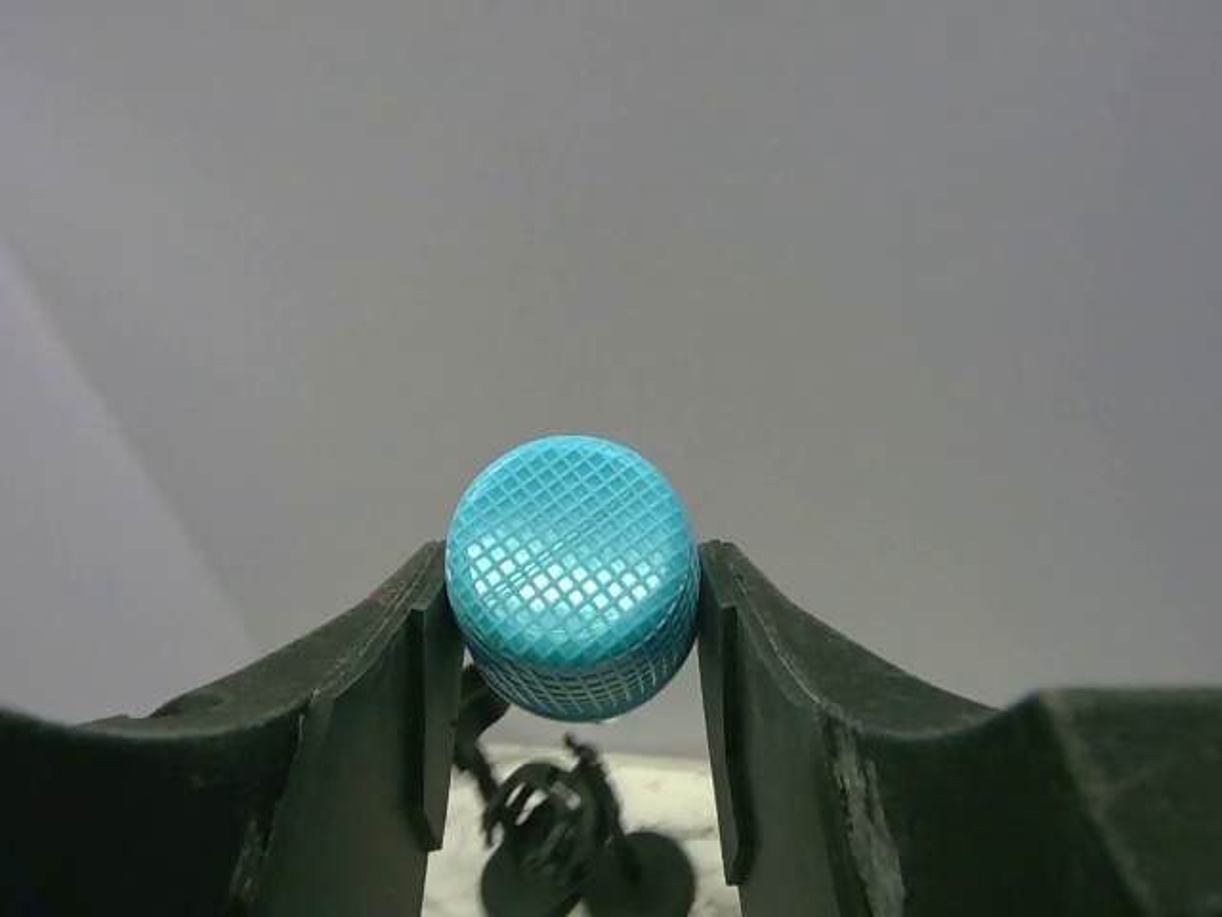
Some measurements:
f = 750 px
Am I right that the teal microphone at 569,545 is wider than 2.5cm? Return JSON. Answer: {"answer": true}
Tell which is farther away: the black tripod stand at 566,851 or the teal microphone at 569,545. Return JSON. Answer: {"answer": "black tripod stand"}
